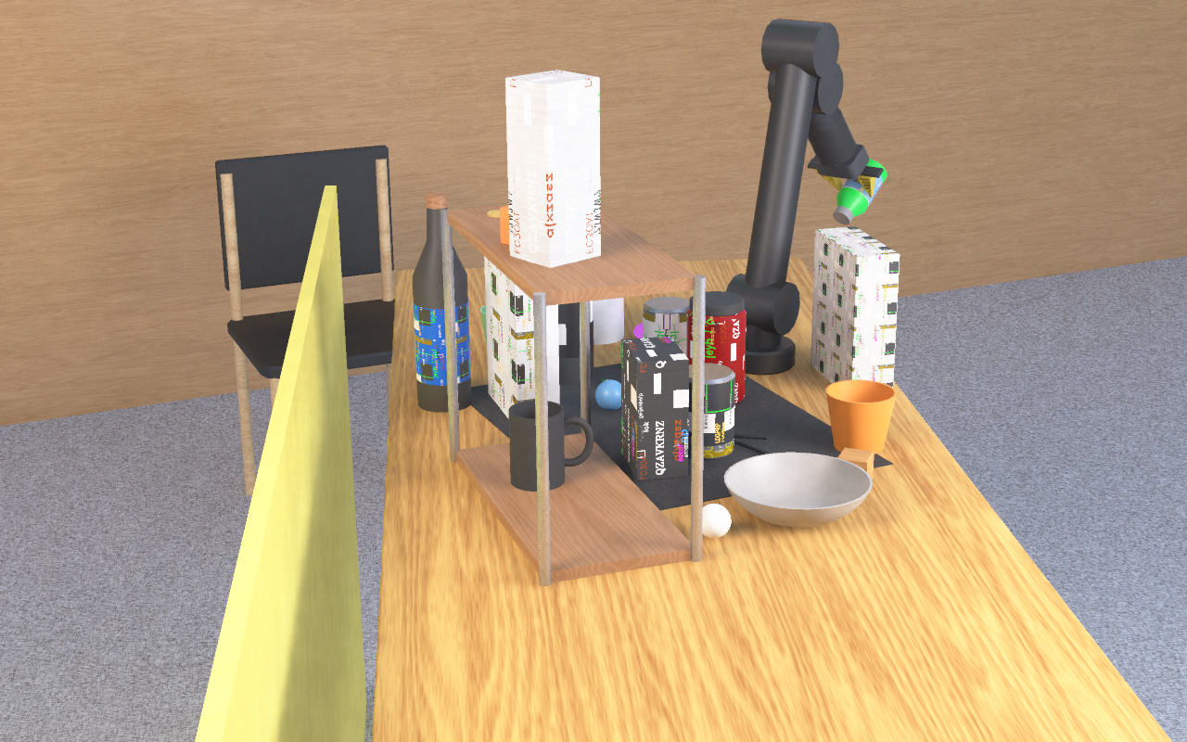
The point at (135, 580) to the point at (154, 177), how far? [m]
1.36 m.
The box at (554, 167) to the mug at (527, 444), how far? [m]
0.39 m.
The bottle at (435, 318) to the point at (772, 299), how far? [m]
0.50 m.
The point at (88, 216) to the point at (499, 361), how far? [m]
2.72 m.
